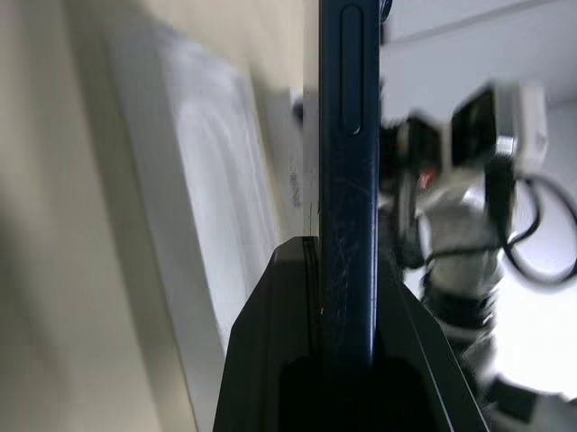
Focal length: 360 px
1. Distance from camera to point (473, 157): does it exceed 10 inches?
Nope
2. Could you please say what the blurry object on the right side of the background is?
A robot arm
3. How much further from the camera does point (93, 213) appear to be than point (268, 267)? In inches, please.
2.0
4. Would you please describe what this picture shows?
A black gripper holds a slim, dark blue, phone-like object upright in front of the camera, with a tan surface, a whitish item and a blurry robot arm in the background.
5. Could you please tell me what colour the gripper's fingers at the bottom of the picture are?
Black
